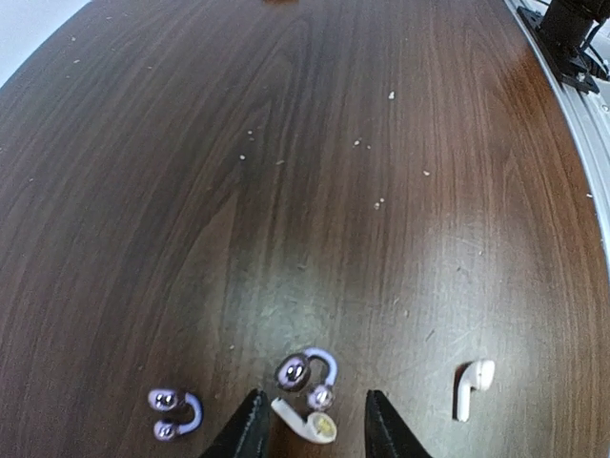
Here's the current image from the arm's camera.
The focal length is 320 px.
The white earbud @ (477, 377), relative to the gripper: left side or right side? right
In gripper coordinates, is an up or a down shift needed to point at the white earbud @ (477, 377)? down
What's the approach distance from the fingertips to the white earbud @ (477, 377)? 3 centimeters
